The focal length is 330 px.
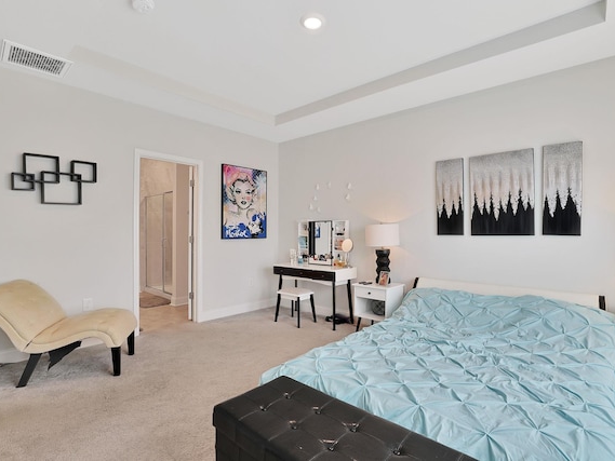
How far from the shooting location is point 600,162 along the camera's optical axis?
8.92 feet

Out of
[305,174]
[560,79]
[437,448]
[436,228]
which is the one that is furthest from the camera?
[305,174]

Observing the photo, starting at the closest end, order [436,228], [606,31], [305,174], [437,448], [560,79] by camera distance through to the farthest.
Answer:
[437,448] < [606,31] < [560,79] < [436,228] < [305,174]

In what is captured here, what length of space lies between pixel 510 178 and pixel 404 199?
112cm

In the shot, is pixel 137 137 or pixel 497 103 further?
pixel 137 137

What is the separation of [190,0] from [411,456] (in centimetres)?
277

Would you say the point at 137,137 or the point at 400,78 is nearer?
the point at 400,78

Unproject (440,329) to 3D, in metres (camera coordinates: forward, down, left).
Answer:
(2.61, 0.78, -1.05)

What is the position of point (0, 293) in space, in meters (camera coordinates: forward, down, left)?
(2.65, 0.49, 2.40)

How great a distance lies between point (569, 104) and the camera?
2.84 m

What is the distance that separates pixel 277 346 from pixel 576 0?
12.1 ft

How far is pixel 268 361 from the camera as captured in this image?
312cm

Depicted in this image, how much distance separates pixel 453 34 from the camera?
99.9 inches

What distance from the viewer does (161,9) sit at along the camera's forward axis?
7.55 feet

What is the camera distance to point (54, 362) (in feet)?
8.70

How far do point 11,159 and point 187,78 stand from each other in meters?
1.73

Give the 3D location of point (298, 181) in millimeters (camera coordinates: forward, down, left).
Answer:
(5097, -744, 130)

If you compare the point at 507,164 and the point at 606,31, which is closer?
the point at 606,31

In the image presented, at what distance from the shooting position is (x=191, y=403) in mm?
2377

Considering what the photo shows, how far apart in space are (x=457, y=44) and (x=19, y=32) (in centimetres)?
332

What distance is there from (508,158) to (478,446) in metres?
2.74

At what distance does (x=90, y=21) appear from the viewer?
241 cm

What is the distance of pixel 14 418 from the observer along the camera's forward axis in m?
2.17
